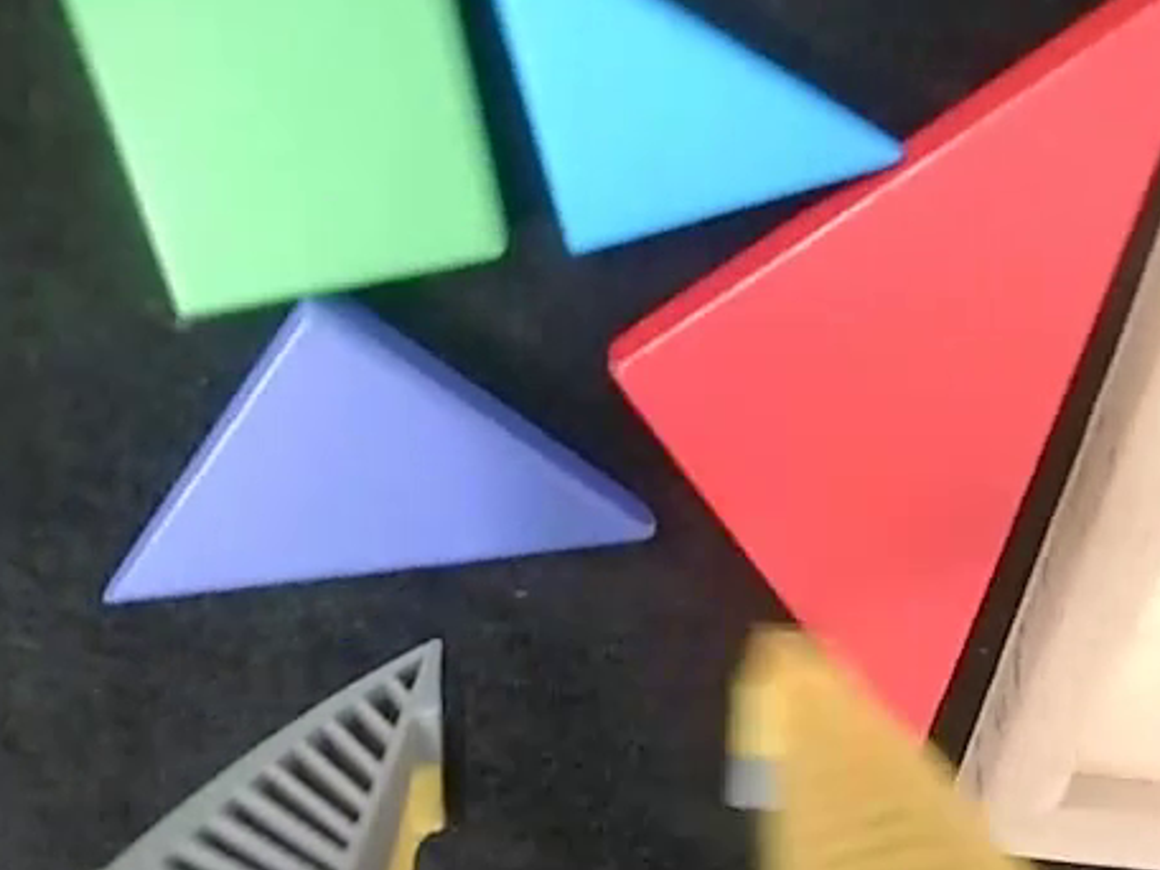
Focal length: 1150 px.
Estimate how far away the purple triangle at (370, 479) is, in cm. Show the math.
Physical span ≈ 3.3 cm
Opposite edges: (351, 306), (381, 574)
Apparent span = √((381 - 351)² + (574 - 306)²) = 270 px
Distance from the camera = focal length × physical span / apparent span = 1150 × 3.3 / 270 = 14.1 cm
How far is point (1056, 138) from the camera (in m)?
0.117
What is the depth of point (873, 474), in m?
0.134
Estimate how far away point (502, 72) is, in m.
0.123
